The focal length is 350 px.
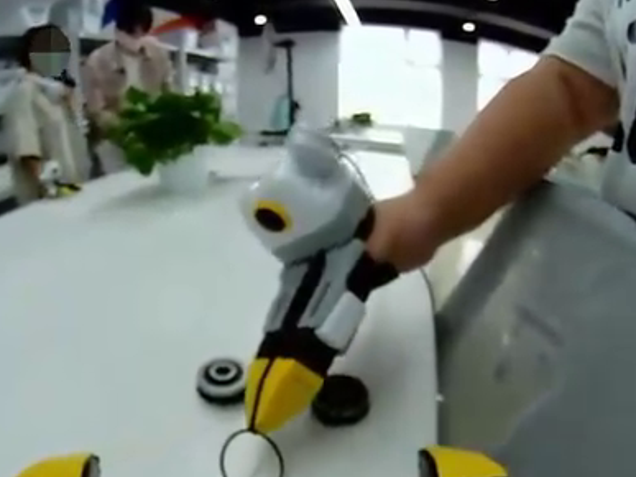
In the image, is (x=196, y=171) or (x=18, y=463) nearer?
(x=18, y=463)

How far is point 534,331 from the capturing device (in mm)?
246

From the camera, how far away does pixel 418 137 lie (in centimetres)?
453.1

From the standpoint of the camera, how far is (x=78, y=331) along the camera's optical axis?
296 millimetres

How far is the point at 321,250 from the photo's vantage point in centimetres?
24.3

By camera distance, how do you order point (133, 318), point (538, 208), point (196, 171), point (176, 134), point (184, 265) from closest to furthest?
point (538, 208), point (133, 318), point (184, 265), point (176, 134), point (196, 171)

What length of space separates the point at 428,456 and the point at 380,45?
212.80 inches

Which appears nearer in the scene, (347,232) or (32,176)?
(347,232)

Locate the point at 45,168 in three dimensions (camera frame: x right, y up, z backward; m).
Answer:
(-0.942, 0.298, -0.952)

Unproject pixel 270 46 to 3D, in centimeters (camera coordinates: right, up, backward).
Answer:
(-25.7, 130.2, -209.4)

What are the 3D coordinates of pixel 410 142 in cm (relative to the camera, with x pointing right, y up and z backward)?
(127.5, 132.2, -454.4)

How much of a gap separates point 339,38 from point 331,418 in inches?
211.94

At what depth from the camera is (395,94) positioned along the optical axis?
4.668 meters

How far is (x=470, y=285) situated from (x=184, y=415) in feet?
1.022

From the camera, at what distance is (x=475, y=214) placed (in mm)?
278

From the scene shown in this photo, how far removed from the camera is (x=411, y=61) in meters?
4.525

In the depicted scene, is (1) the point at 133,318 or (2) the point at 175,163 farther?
(2) the point at 175,163

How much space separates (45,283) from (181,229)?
26.9cm

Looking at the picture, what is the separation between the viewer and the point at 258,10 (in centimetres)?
438.7

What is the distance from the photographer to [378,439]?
0.214m

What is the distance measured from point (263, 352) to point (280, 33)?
5.538m

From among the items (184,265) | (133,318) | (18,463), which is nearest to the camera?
(18,463)

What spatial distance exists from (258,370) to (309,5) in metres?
5.443
